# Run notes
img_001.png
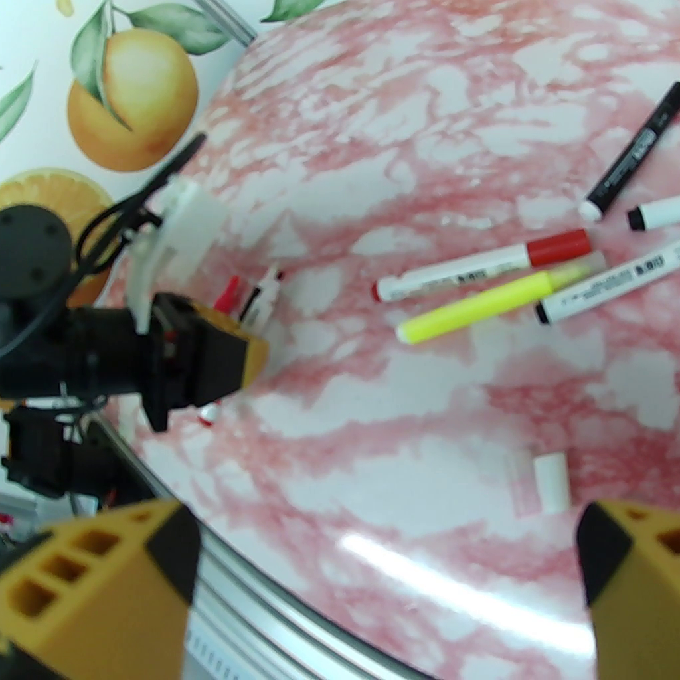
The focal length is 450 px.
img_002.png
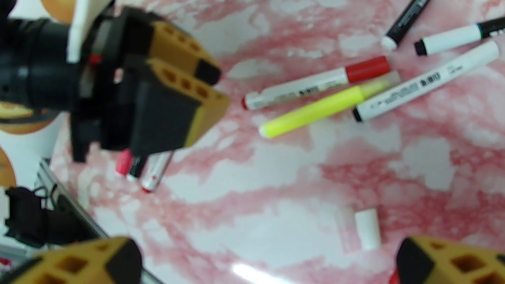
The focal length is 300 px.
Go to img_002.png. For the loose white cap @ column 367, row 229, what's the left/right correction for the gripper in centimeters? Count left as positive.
-7.0
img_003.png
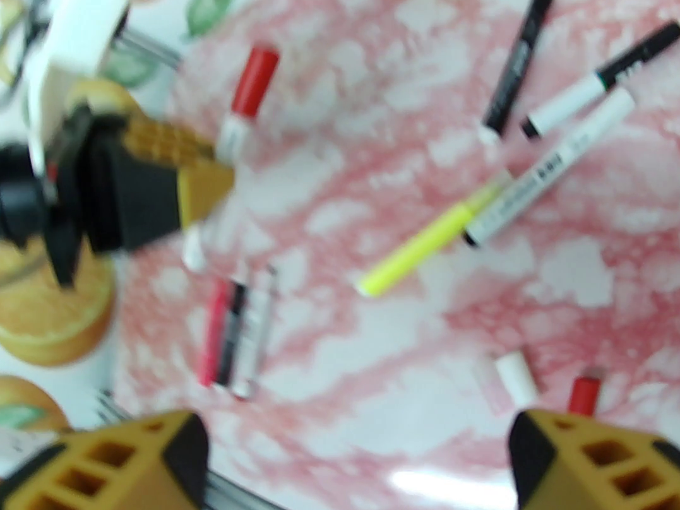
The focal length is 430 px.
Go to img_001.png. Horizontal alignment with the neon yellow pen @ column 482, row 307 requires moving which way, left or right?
right
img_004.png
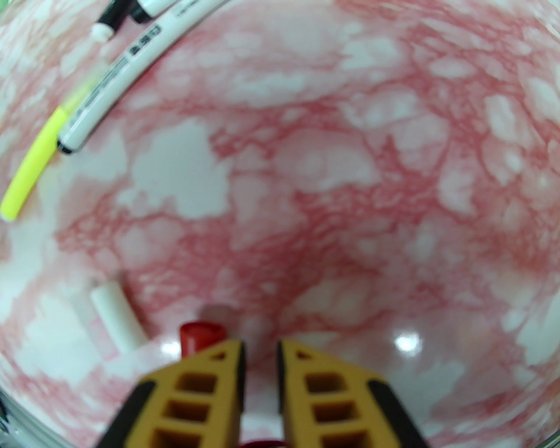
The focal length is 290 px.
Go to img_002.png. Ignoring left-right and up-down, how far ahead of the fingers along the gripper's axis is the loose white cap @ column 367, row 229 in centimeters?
8.1
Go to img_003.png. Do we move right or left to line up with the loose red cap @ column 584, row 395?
right
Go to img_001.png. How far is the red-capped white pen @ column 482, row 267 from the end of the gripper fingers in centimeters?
19.6
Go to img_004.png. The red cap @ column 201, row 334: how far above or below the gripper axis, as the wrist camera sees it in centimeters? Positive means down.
-0.2
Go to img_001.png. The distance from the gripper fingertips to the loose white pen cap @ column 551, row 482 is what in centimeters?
13.8
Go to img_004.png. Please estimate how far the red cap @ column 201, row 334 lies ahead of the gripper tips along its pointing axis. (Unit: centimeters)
0.7
